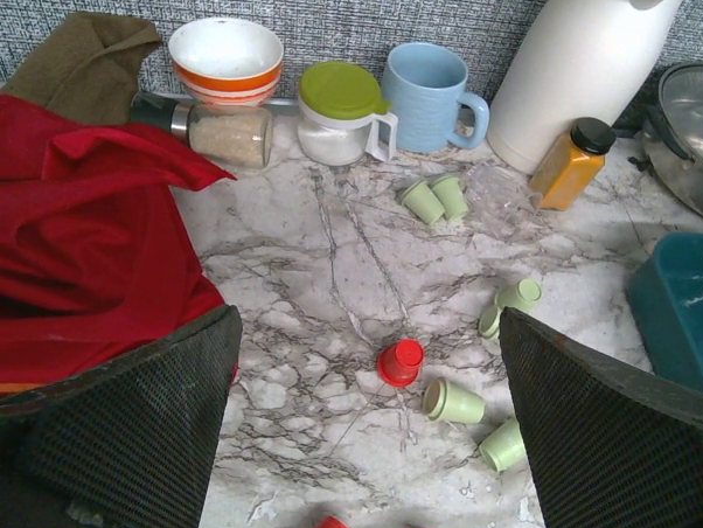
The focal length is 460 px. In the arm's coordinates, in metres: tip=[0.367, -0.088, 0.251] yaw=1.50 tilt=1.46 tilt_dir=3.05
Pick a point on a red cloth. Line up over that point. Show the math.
Red cloth: at (102, 277)
Going straight down, the gripper lands at: (308, 455)
Error right in the image ≈ -0.166 m
Error up in the image ≈ 0.111 m
Image right, in the arm's axes = (cos(yaw), sin(yaw)) = (cos(1.50), sin(1.50)) = (0.071, 0.997)
Image up, in the arm's axes = (-sin(yaw), cos(yaw)) = (-0.997, 0.071)
Move = error right * image right + error up * image up = -0.166 * (0.071, 0.997) + 0.111 * (-0.997, 0.071) = (-0.122, -0.158) m
Goal = tip + move = (0.367, -0.088) + (-0.122, -0.158) = (0.245, -0.246) m
Distance to move = sqrt((-0.122)^2 + (-0.158)^2) = 0.200 m
Lined up before the move (within 0.02 m)? 0.200 >= 0.02, so no
